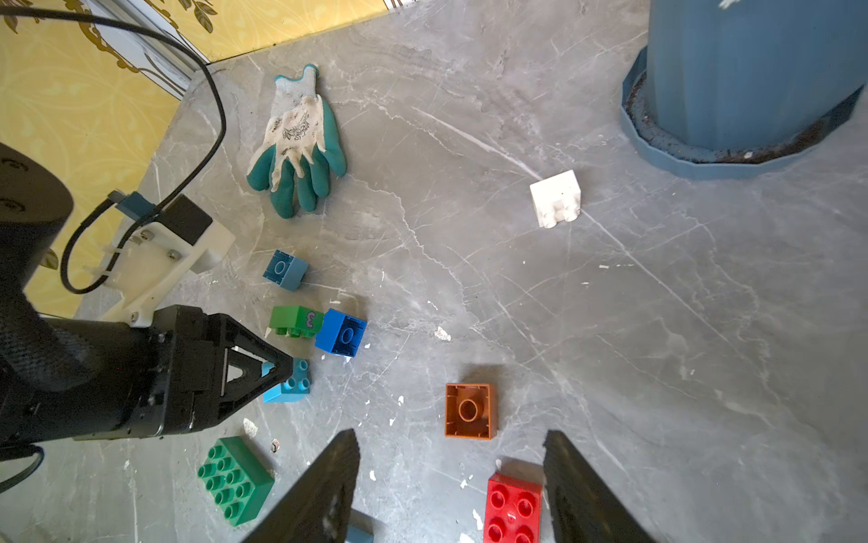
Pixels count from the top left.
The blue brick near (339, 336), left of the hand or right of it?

left

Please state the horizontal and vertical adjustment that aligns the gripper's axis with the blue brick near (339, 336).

0.091 m to the left, 0.074 m down

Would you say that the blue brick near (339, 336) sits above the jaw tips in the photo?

yes

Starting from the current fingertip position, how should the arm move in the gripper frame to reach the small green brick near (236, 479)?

0.174 m to the left, 0.169 m down, 0.092 m forward

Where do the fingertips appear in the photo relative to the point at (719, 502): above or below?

above

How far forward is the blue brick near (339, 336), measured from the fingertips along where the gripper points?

0.148 m

